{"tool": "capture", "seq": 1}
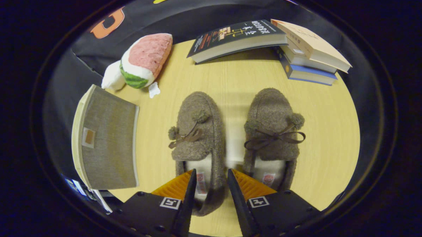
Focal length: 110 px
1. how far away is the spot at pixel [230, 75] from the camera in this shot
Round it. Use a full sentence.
In camera coordinates, the spot at pixel [230, 75] has a depth of 26 centimeters.
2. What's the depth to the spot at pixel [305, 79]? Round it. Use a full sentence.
The image puts the spot at pixel [305, 79] at a depth of 20 centimeters.
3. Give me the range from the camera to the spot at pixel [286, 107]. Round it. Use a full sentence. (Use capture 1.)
Seen from the camera, the spot at pixel [286, 107] lies at a depth of 13 centimeters.
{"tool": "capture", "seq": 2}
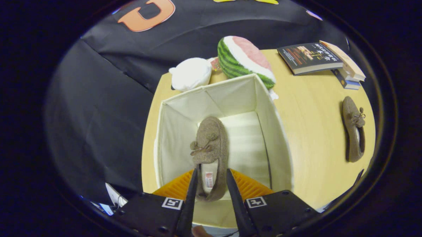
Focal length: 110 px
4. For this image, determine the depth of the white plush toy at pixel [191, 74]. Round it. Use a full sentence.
From the viewpoint of this photo, the white plush toy at pixel [191, 74] is 35 centimeters away.
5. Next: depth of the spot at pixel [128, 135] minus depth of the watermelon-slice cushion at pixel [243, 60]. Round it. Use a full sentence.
The depth of the spot at pixel [128, 135] exceeds that of the watermelon-slice cushion at pixel [243, 60] by 45 centimeters.
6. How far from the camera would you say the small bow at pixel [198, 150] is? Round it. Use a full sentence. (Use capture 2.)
The distance from the camera to the small bow at pixel [198, 150] is 26 centimeters.
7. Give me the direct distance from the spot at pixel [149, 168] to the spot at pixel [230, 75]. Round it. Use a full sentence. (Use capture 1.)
The Euclidean distance from the spot at pixel [149, 168] to the spot at pixel [230, 75] measures 32 centimeters.
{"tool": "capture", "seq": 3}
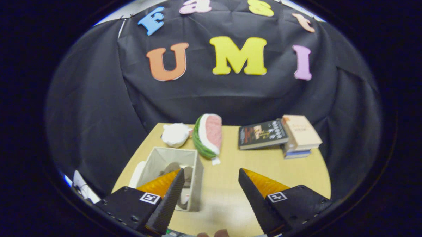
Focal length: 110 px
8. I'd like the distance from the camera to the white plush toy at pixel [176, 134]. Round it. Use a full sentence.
The camera is separated from the white plush toy at pixel [176, 134] by 61 centimeters.
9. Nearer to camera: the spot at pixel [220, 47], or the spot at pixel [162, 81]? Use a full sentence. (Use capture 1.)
Of the spot at pixel [220, 47] and the spot at pixel [162, 81], nearest the camera position is the spot at pixel [220, 47].
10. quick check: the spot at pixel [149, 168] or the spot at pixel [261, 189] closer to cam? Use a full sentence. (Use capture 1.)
Between the spot at pixel [149, 168] and the spot at pixel [261, 189], the one more in the foreground is the spot at pixel [261, 189].
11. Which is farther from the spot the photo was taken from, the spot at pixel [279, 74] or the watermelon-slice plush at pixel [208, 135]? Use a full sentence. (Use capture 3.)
Of the two, the spot at pixel [279, 74] and the watermelon-slice plush at pixel [208, 135], the farther is the spot at pixel [279, 74].
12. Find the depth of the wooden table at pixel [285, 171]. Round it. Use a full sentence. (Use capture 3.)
Seen from the camera, the wooden table at pixel [285, 171] lies at a depth of 39 centimeters.
